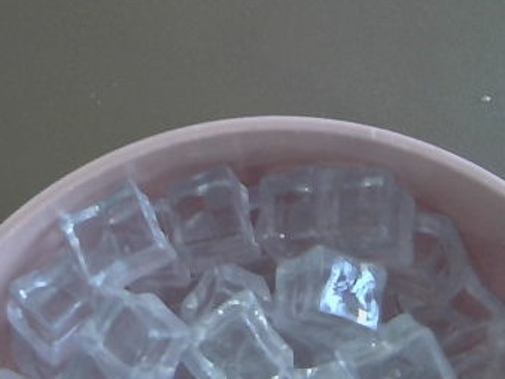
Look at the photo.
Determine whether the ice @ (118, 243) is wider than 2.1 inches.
No.

